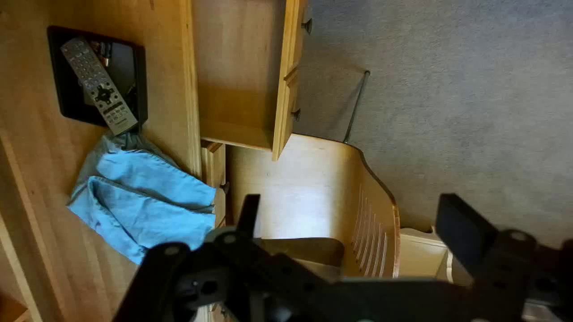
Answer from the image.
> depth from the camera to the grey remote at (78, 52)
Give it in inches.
It's about 23.4 inches away.
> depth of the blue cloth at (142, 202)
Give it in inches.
It's about 28.4 inches away.
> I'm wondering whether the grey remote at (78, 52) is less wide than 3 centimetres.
Nope
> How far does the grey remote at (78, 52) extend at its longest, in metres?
My estimate is 0.189 metres.
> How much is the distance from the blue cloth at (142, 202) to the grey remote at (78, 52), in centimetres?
My estimate is 31.9 centimetres.
